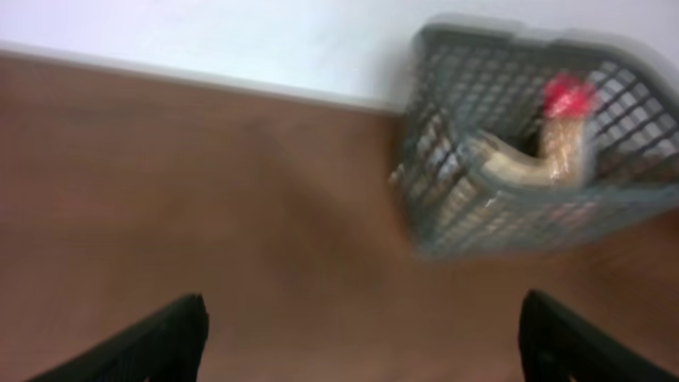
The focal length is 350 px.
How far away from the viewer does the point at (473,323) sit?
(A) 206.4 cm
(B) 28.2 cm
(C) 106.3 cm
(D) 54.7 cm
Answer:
(D) 54.7 cm
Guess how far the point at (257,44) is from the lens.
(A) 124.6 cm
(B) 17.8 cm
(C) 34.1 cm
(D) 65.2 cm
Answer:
(D) 65.2 cm
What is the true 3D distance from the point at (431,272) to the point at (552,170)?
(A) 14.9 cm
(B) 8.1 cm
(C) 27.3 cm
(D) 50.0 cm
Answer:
(C) 27.3 cm
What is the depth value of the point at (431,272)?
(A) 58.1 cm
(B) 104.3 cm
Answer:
(A) 58.1 cm
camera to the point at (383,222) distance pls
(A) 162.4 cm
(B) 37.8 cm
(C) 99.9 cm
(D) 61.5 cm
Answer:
(D) 61.5 cm
